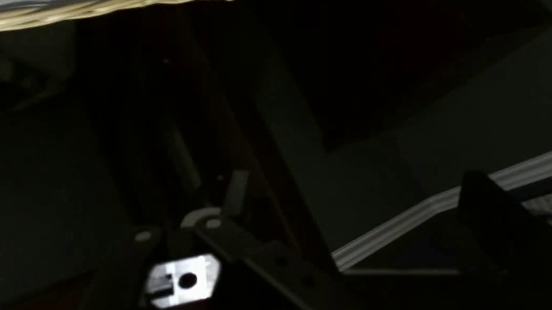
Between the spot at pixel (x=242, y=190) and the spot at pixel (x=133, y=304), the one lying at greater depth is the spot at pixel (x=242, y=190).
The actual distance between the spot at pixel (x=305, y=273) and the spot at pixel (x=420, y=307) is close to 3 cm.
Along the camera's viewing axis, the spot at pixel (x=420, y=307) is 9 cm out.
